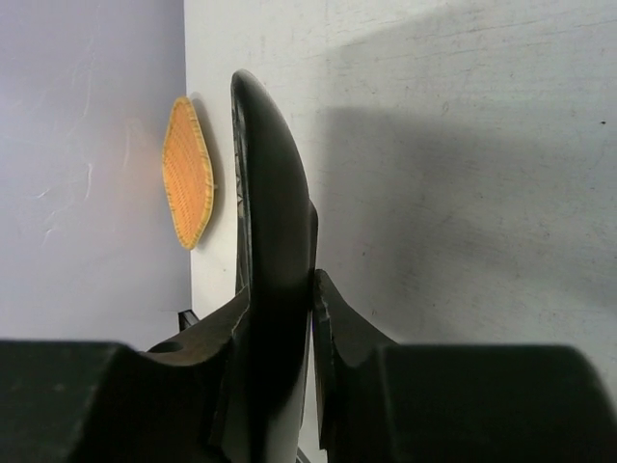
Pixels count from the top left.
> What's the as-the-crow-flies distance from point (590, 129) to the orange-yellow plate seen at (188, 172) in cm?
54.4
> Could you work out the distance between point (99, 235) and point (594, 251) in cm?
67.0
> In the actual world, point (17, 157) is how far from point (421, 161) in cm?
58.7
